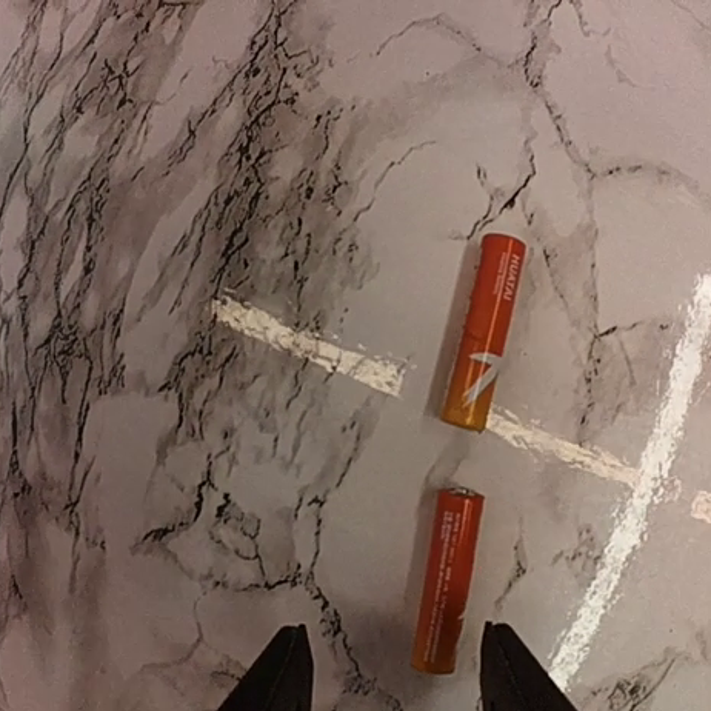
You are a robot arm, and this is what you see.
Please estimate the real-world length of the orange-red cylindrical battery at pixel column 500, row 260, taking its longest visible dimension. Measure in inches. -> 1.7 inches end to end.
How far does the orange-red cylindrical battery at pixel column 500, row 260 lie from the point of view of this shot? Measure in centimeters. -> It's roughly 10.8 centimeters from the lens.
